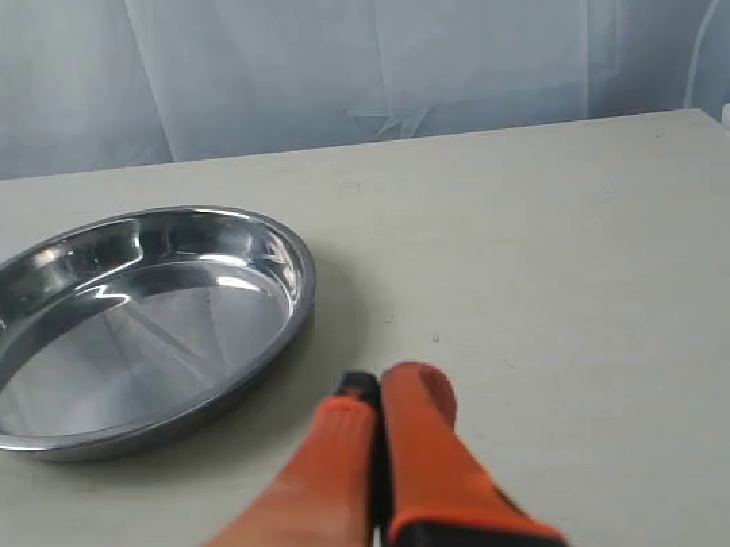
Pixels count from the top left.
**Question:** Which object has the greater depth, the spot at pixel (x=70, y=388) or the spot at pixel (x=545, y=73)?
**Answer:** the spot at pixel (x=545, y=73)

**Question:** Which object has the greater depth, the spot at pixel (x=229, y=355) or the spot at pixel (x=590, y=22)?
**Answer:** the spot at pixel (x=590, y=22)

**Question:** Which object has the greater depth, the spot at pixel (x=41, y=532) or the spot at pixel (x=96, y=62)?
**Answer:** the spot at pixel (x=96, y=62)

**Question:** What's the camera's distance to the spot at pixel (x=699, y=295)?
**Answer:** 16.9 inches

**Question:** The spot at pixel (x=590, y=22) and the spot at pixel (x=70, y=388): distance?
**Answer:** 24.1 inches

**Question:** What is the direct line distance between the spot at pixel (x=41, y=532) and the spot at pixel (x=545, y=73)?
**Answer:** 25.2 inches

